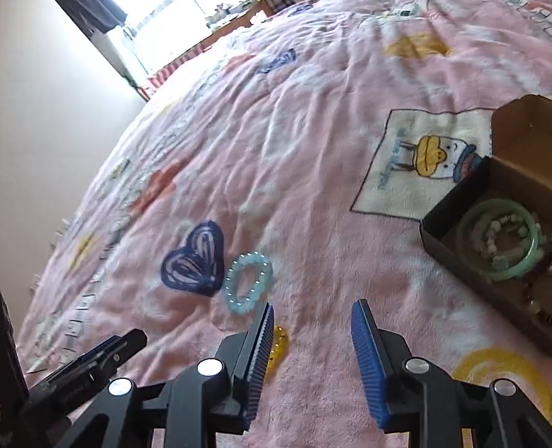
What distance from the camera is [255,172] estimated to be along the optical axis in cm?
43.9

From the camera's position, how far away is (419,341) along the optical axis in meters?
0.197

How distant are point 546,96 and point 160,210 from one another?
0.629 m

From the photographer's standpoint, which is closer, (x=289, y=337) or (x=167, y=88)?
(x=289, y=337)

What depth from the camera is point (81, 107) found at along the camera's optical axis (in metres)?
1.661

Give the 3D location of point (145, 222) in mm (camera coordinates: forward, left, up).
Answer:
(535, 247, 4)

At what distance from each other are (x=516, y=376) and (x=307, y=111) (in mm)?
451

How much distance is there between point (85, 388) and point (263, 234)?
256mm

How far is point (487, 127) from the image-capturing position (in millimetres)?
269

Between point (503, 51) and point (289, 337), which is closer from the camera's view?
point (289, 337)

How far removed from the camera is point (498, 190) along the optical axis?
227mm

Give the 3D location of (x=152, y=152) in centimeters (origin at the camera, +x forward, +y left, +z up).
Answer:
(75.7, 33.8, 19.3)

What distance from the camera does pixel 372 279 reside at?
24.7 cm

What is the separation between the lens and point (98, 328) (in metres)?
0.436

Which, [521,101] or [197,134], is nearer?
[521,101]

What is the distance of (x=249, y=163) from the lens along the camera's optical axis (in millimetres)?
460

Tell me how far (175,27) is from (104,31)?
75.2cm

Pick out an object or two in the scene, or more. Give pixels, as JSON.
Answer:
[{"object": "green bangle", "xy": [498, 246]}, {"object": "blue bracelet", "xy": [248, 277]}]
